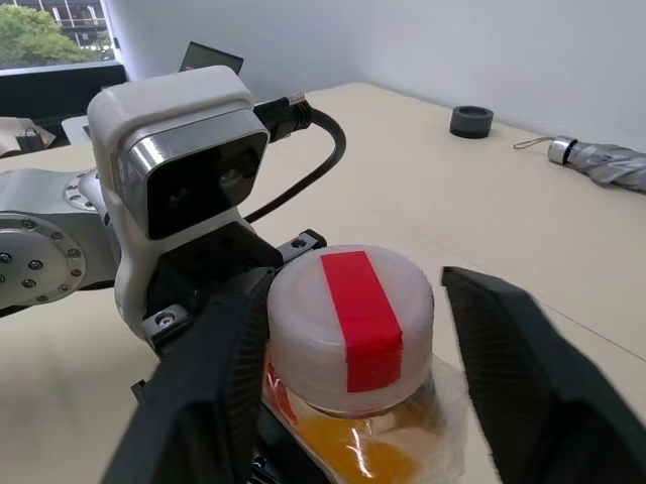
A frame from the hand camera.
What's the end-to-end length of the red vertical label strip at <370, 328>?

1.3 in

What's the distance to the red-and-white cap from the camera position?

3.5 in

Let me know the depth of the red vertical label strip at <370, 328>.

3.3 in

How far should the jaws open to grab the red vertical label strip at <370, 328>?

0.5 in

